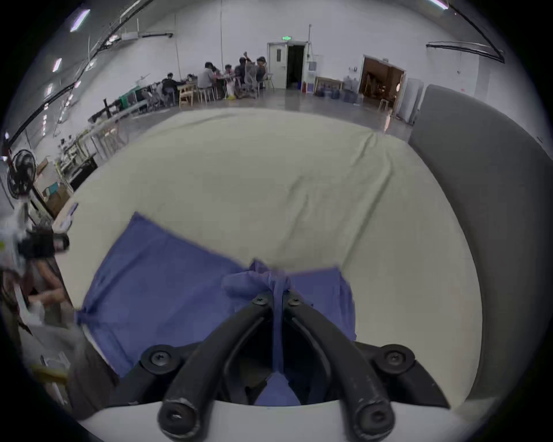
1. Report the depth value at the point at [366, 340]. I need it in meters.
It's 0.200m away.
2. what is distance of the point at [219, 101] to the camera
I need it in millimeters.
3604mm from the camera.
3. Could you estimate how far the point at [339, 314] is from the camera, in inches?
Estimated at 6.7in.
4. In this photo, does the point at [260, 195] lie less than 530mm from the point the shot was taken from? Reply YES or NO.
YES
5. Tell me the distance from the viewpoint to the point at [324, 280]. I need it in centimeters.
Estimated at 19.9cm.
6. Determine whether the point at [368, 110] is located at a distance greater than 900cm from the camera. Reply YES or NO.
NO
